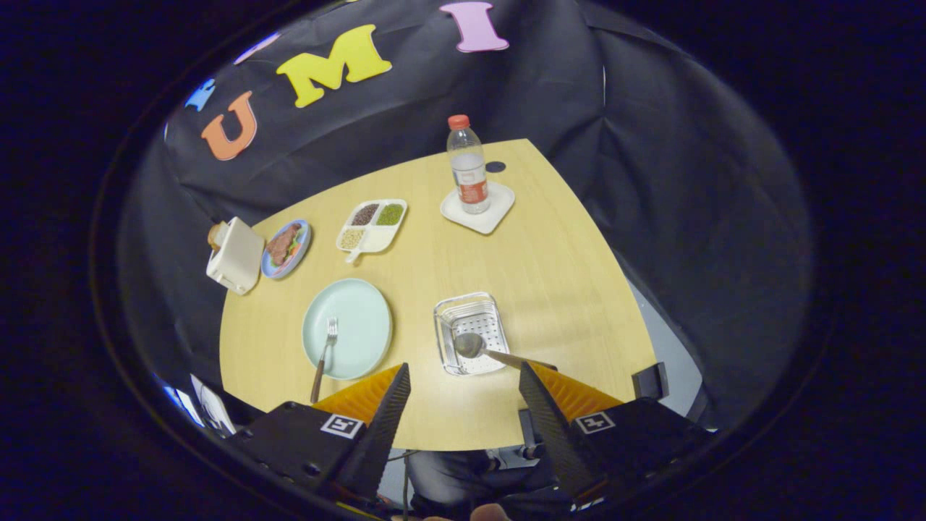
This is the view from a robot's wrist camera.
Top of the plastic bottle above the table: 9in
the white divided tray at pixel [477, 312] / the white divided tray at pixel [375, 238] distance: 11in
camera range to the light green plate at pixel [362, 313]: 15in
